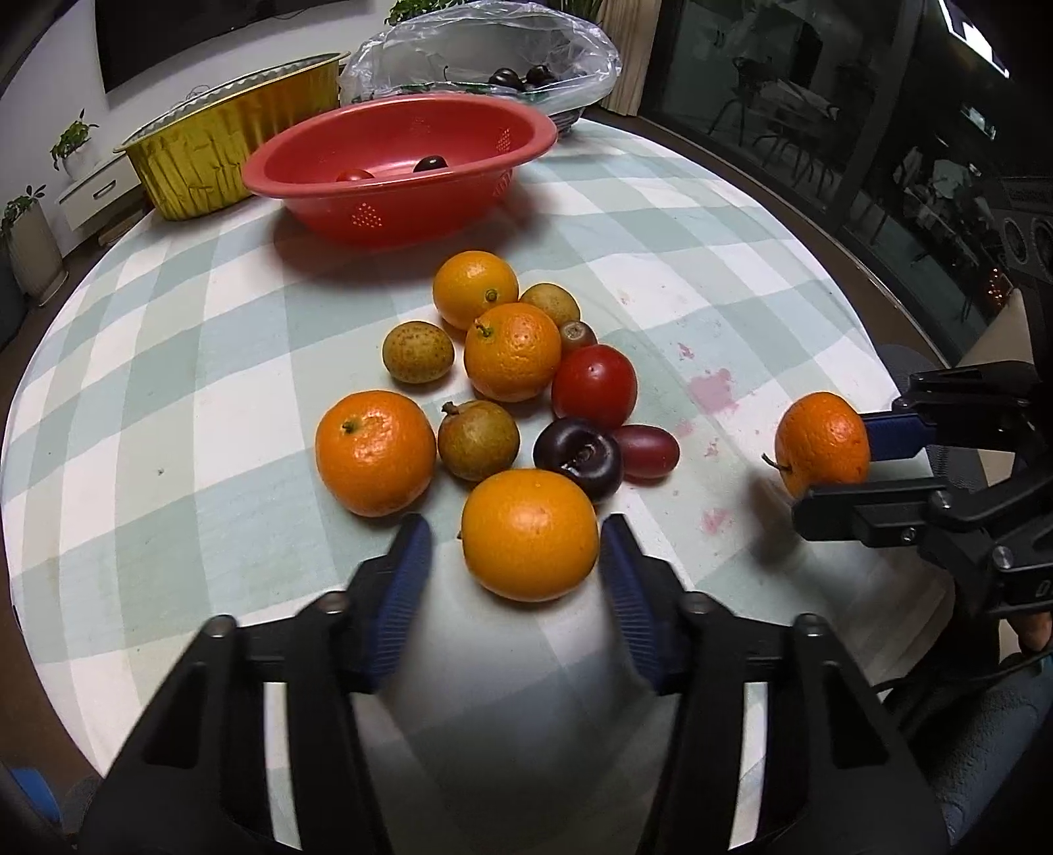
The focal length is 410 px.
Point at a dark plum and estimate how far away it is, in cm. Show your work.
Position in the image: (578, 456)
Edge pixels: (542, 432), (621, 479)
Size in pixels = sqrt((621 - 542)^2 + (479 - 432)^2) = 92 px
Real size: about 2.9 cm
Depth = focal length * real size / size in pixels = 410 * 2.9 / 92 = 12.9 cm
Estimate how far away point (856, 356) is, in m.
0.204
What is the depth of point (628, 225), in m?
0.246
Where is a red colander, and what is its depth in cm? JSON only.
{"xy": [395, 211], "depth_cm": 17.2}
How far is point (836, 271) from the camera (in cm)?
124.9
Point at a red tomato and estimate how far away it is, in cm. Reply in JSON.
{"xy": [594, 387], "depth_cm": 13.6}
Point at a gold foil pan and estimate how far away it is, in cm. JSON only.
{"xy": [218, 152], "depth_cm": 19.7}
